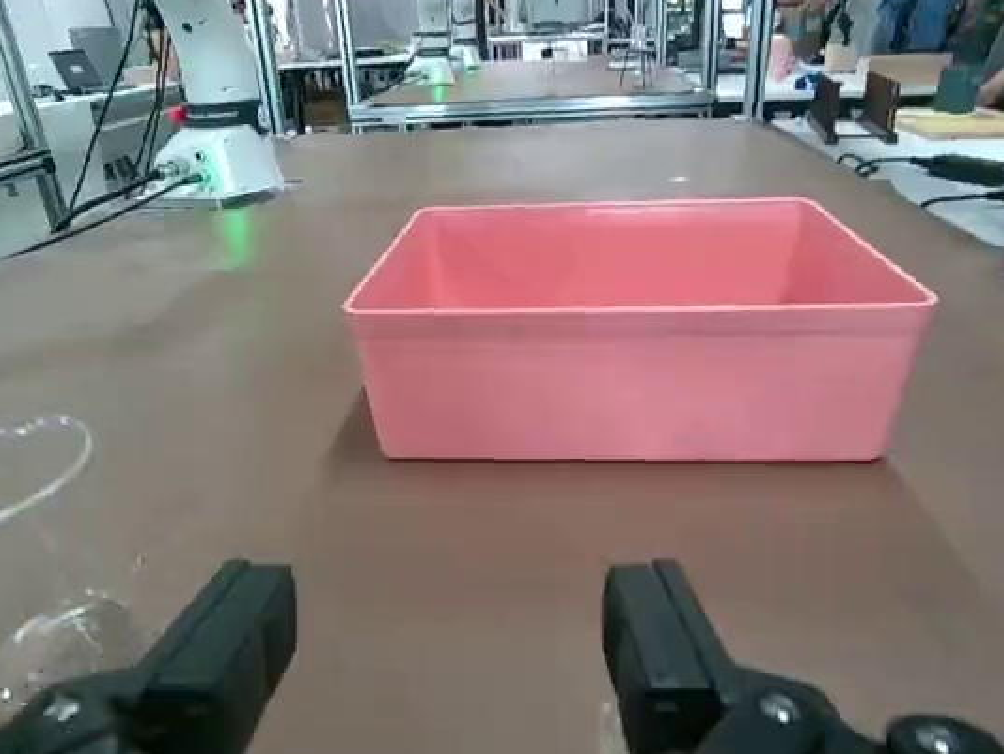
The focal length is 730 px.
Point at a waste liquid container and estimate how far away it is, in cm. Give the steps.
Location: (634, 390)
Endpoints: (352, 329), (924, 329)
Size in the image = 924 - 352 = 572 px
True size: about 30.3 cm
Depth = focal length * true size / size in the image = 730 * 30.3 / 572 = 38.7 cm
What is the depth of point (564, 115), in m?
2.29
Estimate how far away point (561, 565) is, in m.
0.36
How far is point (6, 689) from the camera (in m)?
0.30
